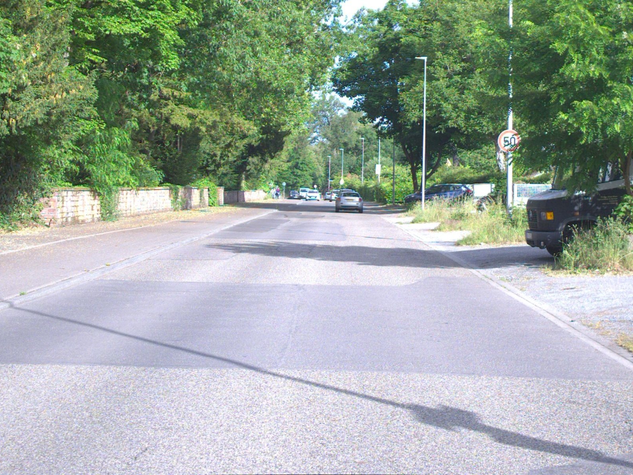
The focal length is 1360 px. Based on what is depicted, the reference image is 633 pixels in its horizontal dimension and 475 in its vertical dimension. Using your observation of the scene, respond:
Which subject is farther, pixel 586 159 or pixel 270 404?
pixel 586 159

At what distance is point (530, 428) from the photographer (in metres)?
8.47

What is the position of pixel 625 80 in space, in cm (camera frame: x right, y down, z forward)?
(484, -244, 2120)

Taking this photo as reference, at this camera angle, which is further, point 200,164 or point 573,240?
point 200,164

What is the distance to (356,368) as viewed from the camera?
11.1 m

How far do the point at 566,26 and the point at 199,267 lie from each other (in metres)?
7.19

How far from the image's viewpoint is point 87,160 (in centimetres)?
4482

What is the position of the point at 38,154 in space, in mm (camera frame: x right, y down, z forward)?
(-7990, -2382, 38949)

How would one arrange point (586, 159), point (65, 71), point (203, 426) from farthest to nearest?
point (65, 71) → point (586, 159) → point (203, 426)

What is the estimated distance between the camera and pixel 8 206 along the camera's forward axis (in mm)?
35170

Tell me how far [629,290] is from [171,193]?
4808 centimetres

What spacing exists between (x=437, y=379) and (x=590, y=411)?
1.57 meters

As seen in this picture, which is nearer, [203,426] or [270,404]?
[203,426]

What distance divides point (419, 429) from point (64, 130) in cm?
2479

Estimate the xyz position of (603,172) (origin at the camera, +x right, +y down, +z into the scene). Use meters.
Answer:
(5.03, -1.13, 23.80)

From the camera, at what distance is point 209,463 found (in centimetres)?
727

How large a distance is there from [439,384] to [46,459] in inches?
149

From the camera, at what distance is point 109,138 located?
148 ft

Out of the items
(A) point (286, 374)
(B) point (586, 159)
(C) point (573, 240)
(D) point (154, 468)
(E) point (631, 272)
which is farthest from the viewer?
(C) point (573, 240)

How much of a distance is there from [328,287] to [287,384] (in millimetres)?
8949

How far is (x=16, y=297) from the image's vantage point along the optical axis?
16096mm

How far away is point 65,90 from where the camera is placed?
29296mm

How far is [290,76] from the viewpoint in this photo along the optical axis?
60.3 meters
